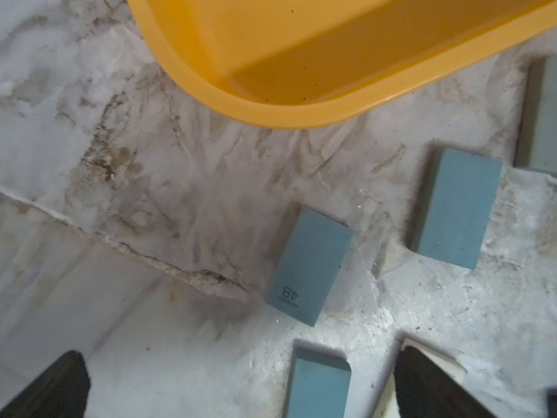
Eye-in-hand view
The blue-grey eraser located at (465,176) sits 5 in from the camera.
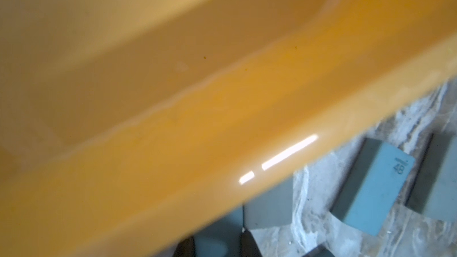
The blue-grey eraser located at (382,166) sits 4 in from the camera.
